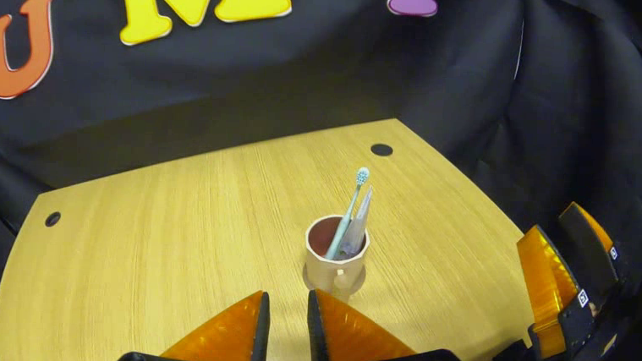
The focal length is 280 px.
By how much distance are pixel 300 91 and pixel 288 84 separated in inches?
1.34

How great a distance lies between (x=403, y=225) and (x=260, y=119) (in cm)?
38.7

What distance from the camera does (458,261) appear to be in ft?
1.214

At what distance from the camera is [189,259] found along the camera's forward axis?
383 mm

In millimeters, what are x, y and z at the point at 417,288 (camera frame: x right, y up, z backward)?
(141, -171, -339)

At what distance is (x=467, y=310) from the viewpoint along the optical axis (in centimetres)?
29.9

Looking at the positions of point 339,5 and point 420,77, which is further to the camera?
point 420,77

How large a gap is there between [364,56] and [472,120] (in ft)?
1.449

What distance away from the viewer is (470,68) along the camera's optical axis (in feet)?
1.989

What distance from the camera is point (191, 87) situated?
46.4 centimetres

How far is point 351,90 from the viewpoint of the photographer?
0.592 metres

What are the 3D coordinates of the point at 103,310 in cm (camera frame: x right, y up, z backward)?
(-34.6, -24.2, -28.1)

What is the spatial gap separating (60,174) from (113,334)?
1.686ft

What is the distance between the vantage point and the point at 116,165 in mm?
517

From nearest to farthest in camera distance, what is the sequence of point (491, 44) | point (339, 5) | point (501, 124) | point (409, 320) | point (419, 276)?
point (409, 320), point (419, 276), point (339, 5), point (491, 44), point (501, 124)

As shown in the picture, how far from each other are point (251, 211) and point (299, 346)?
0.906 ft

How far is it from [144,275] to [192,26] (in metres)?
0.502

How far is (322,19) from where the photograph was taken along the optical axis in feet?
1.460

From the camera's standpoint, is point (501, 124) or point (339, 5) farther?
point (501, 124)

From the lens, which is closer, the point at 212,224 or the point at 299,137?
the point at 212,224

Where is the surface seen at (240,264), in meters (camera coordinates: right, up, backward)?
(-0.121, -0.146, -0.382)

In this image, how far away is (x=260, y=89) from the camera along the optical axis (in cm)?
52.1

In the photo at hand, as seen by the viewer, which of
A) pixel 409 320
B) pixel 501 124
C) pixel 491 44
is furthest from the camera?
pixel 501 124
